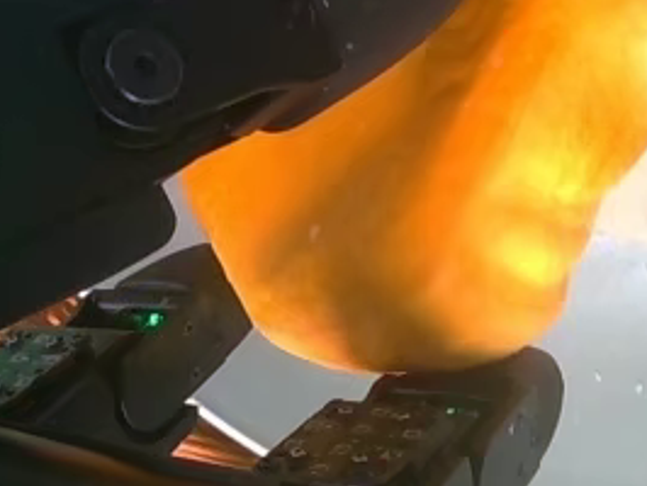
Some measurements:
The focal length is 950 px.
Which is nearer to us in this shot, point column 105, row 76 or point column 426, row 246?
A: point column 105, row 76
B: point column 426, row 246
A
What's the depth to point column 193, row 25?
A: 8.2 cm
B: 4.1 cm
A
In terms of distance from the camera, by what margin does point column 516, row 1 exceed point column 18, row 151?
A: 2.0 cm
B: 3.4 cm
C: 1.2 cm
D: 5.9 cm
B
Point column 210, row 20 closer than 11 cm to the lens?
A: Yes
B: No
A
Say the depth of point column 499, row 166.
A: 20.0 cm
B: 3.1 cm
C: 10.7 cm
D: 5.7 cm
C
